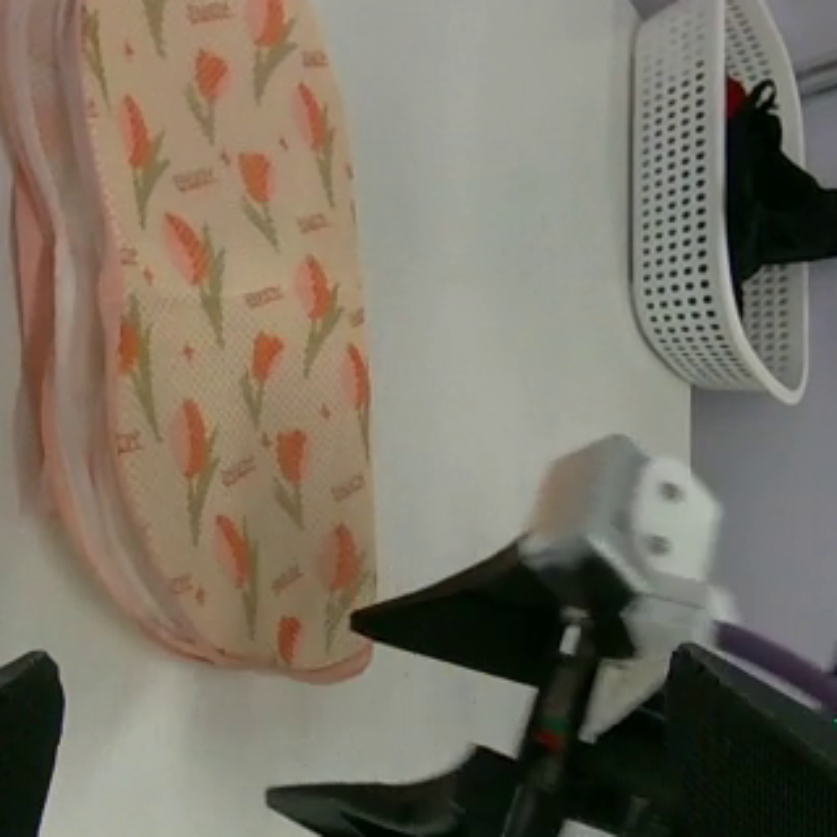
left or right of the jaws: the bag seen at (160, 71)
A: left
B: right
A
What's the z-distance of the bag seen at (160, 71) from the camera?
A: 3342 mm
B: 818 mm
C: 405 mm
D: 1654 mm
C
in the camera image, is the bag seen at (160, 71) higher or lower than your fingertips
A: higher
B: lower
A
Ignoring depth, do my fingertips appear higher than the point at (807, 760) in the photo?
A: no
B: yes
B
